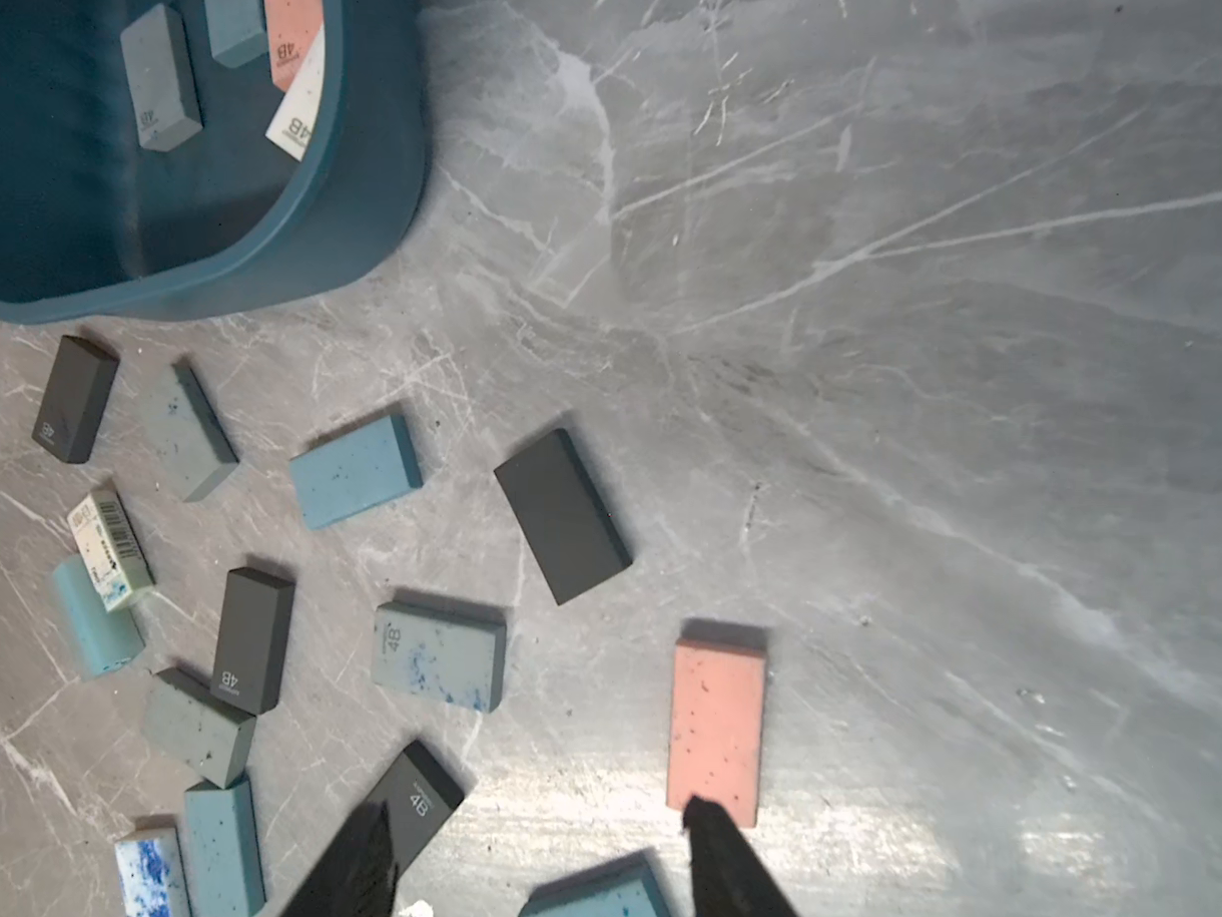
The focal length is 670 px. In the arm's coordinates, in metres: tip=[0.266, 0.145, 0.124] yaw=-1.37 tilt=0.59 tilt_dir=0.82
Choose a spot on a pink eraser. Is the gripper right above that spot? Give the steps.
Pink eraser: pixel (716, 673)
Going straight down, the gripper lands at: (675, 653)
Error right in the picture ≈ 0.012 m
Error up in the picture ≈ -0.003 m
Picture right, in the arm's axes = (cos(yaw), sin(yaw)) = (cos(-1.37), sin(-1.37)) = (0.199, -0.980)
Picture up, in the arm's axes = (-sin(yaw), cos(yaw)) = (0.980, 0.199)
Move = error right · picture right + error up · picture up = 0.012 · (0.199, -0.980) + (-0.003) · (0.980, 0.199) = (-0.001, -0.012) m
Target = tip + move = (0.266, 0.145) + (-0.001, -0.012) = (0.265, 0.133) m
Length of the move = √((-0.001)² + (-0.012)²) = 0.012 m
Lined up (within 0.02 m)? 0.012 < 0.02, so yes
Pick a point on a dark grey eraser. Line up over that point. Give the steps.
Dark grey eraser: pixel (255, 614)
Going straight down, the gripper lands at: (675, 653)
Error right in the picture ≈ -0.150 m
Error up in the picture ≈ -0.002 m
Picture right, in the arm's axes = (cos(yaw), sin(yaw)) = (cos(-1.37), sin(-1.37)) = (0.199, -0.980)
Picture up, in the arm's axes = (-sin(yaw), cos(yaw)) = (0.980, 0.199)
Move = error right · picture right + error up · picture up = -0.150 · (0.199, -0.980) + (-0.002) · (0.980, 0.199) = (-0.032, 0.147) m
Target = tip + move = (0.266, 0.145) + (-0.032, 0.147) = (0.234, 0.292) m
Length of the move = √((-0.032)² + 0.147²) = 0.150 m
Lined up before the move (within 0.02 m)? 0.150 ≥ 0.02, so no
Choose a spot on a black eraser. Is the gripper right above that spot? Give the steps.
Black eraser: pixel (82, 364)
Going straight down, the gripper lands at: (675, 653)
Error right in the picture ≈ -0.240 m
Error up in the picture ≈ 0.086 m
Picture right, in the arm's axes = (cos(yaw), sin(yaw)) = (cos(-1.37), sin(-1.37)) = (0.199, -0.980)
Picture up, in the arm's axes = (-sin(yaw), cos(yaw)) = (0.980, 0.199)
Move = error right · picture right + error up · picture up = -0.240 · (0.199, -0.980) + 0.086 · (0.980, 0.199) = (0.037, 0.252) m
Target = tip + move = (0.266, 0.145) + (0.037, 0.252) = (0.303, 0.397) m
Length of the move = √(0.037² + 0.252²) = 0.255 m
Lined up (within 0.02 m)? 0.255 ≥ 0.02, so no
